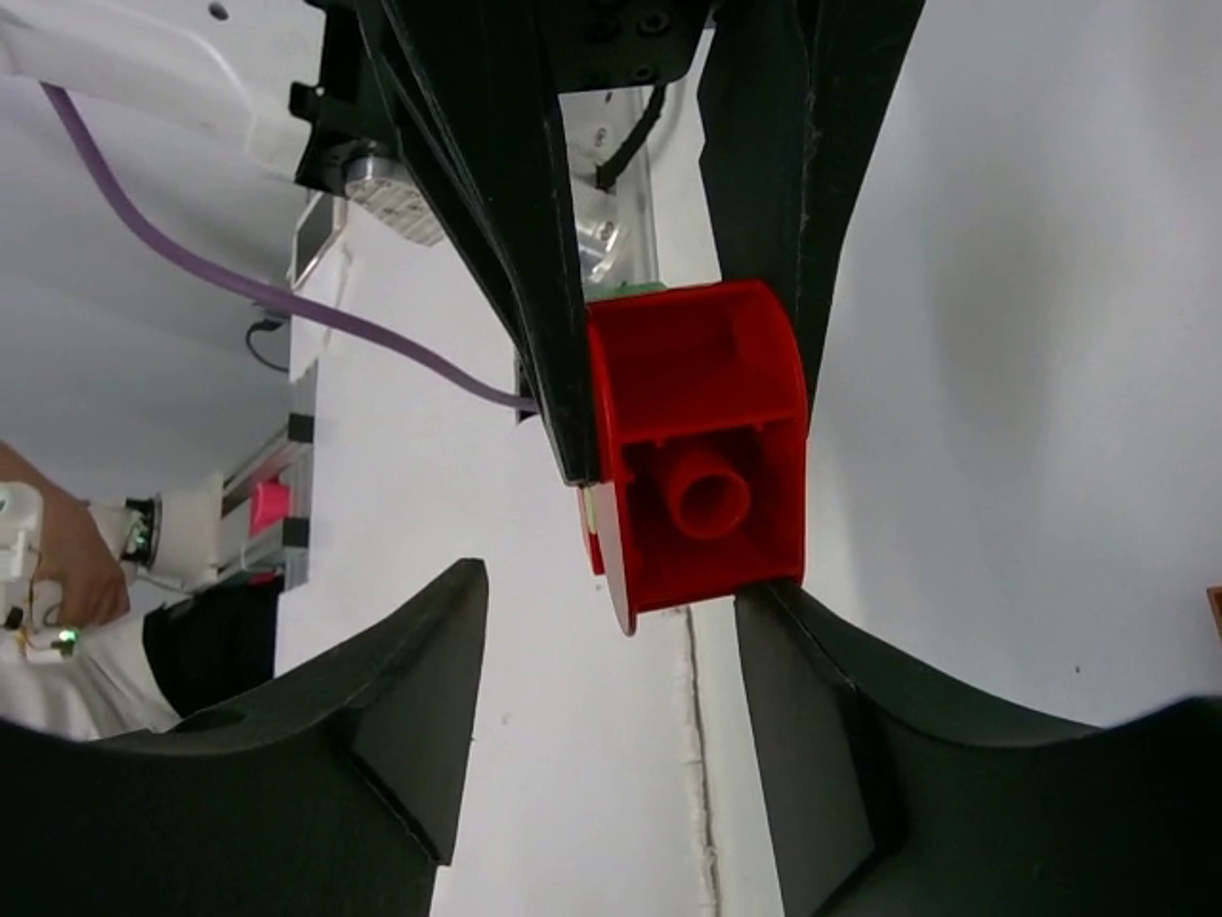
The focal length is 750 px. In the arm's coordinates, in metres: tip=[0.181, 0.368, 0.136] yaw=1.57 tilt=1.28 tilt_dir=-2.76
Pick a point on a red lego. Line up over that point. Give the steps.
Red lego: pixel (694, 516)
Going straight down, the gripper lands at: (970, 601)
Error right in the image ≈ 0.028 m (measured in the arm's xy plane; from this camera angle, the point appears left of the landing spot)
Error up in the image ≈ 0.008 m
Image right, in the arm's axes = (cos(yaw), sin(yaw)) = (cos(1.57), sin(1.57)) = (0.001, 1.000)
Image up, in the arm's axes = (-sin(yaw), cos(yaw)) = (-1.000, 0.001)
Move = error right · image right + error up · image up = 0.028 · (0.001, 1.000) + 0.008 · (-1.000, 0.001) = (-0.008, 0.028) m
New position = tip + move = (0.181, 0.368) + (-0.008, 0.028) = (0.173, 0.396) m
Length of the move = √((-0.008)² + 0.028²) = 0.029 m
Lined up to begin with (within 0.02 m)? 0.029 ≥ 0.02, so no
